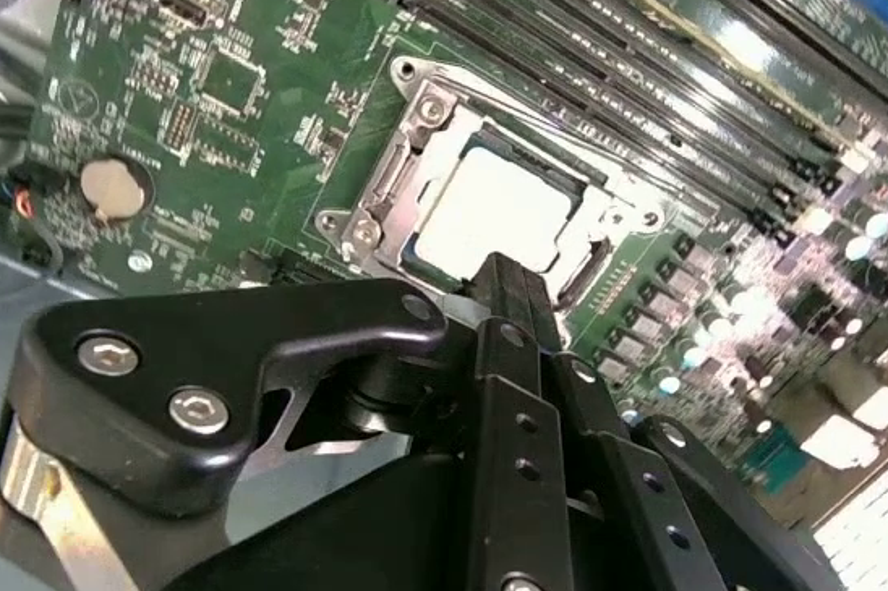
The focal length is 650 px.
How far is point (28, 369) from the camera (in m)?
0.07
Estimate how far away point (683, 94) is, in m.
0.20
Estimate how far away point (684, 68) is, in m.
0.19
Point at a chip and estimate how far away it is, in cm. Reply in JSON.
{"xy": [495, 214], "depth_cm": 20.9}
